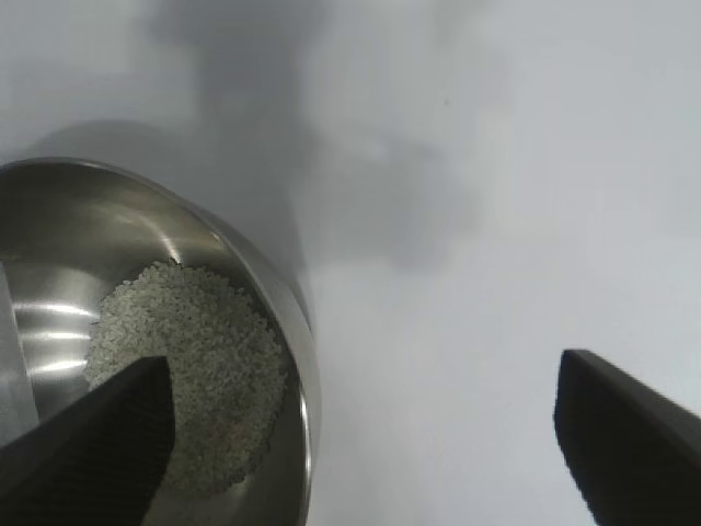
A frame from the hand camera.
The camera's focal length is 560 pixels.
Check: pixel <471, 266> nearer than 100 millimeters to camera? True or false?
false
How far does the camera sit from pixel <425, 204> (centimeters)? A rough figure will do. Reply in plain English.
From where the picture was taken, pixel <425, 204> is about 27 centimeters away.
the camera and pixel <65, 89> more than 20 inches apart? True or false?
false
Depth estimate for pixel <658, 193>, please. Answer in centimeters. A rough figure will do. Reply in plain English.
From the lens, pixel <658, 193> is about 25 centimeters away.
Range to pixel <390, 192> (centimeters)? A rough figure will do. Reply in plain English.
From the lens, pixel <390, 192> is about 27 centimeters away.
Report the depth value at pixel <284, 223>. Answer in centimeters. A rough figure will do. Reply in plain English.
Pixel <284, 223> lies at roughly 28 centimeters from the camera.
